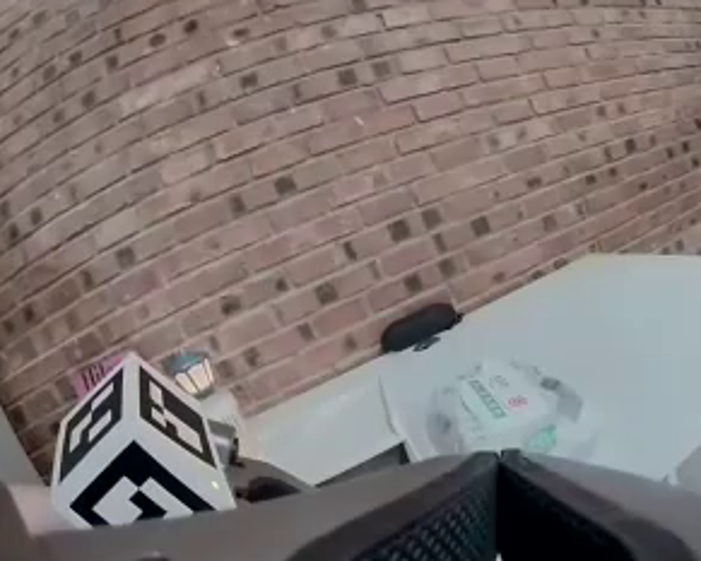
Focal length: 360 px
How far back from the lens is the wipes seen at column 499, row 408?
roughly 11.8 in

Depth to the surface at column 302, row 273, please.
roughly 30.9 in

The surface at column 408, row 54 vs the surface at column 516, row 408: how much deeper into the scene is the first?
roughly 18.4 in

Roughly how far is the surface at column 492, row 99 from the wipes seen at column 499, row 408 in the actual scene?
roughly 29.5 in

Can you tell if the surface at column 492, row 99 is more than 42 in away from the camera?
no

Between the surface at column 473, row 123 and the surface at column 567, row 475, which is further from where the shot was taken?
the surface at column 473, row 123

